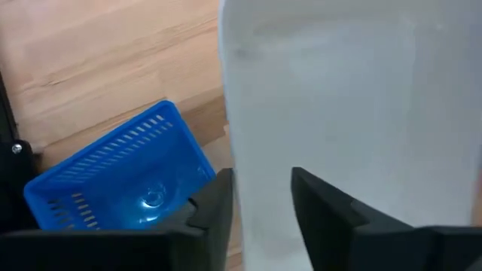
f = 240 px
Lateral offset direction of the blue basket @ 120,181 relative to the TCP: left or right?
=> left
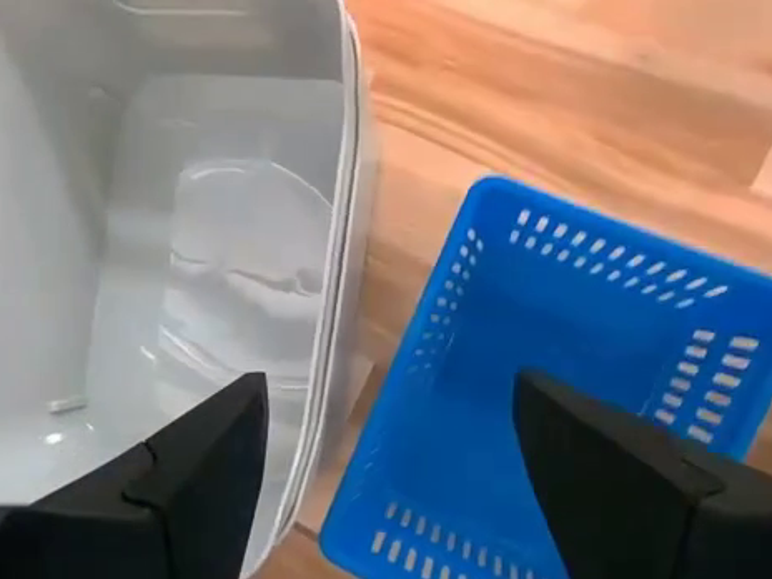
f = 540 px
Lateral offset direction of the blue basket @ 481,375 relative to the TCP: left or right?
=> right
